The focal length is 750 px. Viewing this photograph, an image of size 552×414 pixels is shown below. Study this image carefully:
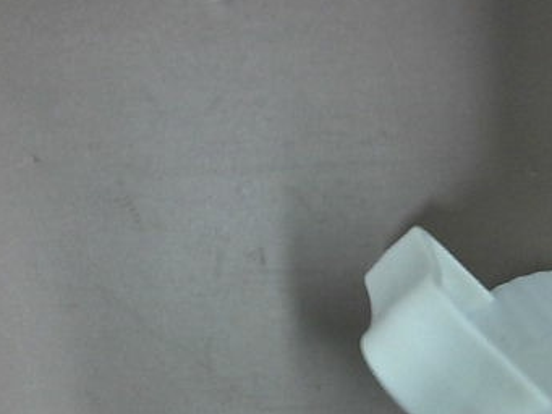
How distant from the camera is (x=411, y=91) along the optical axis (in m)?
0.193

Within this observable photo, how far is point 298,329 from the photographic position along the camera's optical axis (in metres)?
0.207

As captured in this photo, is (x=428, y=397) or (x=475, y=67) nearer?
(x=428, y=397)

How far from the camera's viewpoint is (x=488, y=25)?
0.188m

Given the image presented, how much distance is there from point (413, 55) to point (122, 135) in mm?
78

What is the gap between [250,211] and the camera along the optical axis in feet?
0.667

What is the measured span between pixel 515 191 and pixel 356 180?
42 mm

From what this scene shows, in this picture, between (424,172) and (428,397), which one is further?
(424,172)

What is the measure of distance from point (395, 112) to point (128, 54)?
0.227ft

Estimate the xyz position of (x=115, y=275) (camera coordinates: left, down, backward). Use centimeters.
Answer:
(4.3, 1.9, -21.0)

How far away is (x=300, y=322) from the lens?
0.677ft

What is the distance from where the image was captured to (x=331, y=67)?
0.639 ft

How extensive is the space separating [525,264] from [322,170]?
60 mm

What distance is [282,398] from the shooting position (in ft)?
0.690

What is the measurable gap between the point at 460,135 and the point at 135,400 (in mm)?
117

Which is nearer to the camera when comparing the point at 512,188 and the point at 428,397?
the point at 428,397

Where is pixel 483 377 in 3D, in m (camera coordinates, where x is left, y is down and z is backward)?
(-0.033, 0.027, -0.116)

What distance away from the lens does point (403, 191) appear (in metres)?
0.197

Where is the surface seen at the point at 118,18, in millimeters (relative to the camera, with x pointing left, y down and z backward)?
(38, -47, -200)

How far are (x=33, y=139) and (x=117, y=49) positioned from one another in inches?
1.29

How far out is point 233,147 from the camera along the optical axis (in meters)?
0.201
